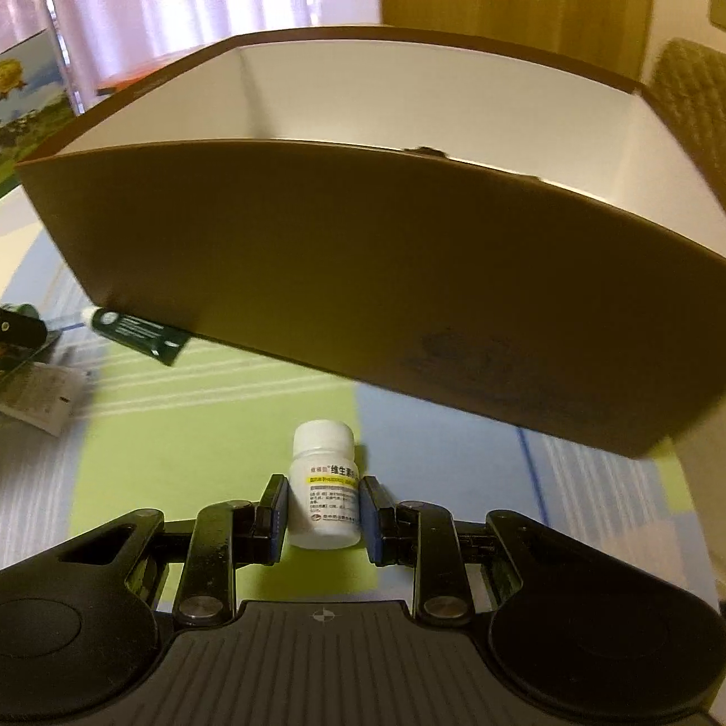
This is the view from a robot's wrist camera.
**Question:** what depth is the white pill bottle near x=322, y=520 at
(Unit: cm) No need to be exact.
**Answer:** The white pill bottle near x=322, y=520 sits 12 cm from the camera.

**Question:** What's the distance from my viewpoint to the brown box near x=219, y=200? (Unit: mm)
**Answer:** Relative to the camera, the brown box near x=219, y=200 sits at a depth of 132 mm.

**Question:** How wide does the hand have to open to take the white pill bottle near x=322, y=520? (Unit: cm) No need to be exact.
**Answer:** Side to side, the width of the white pill bottle near x=322, y=520 is about 2 cm.

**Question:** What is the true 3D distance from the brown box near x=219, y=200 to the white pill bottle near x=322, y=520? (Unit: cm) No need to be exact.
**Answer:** Measured in 3D, the distance from the brown box near x=219, y=200 to the white pill bottle near x=322, y=520 is 11 cm.

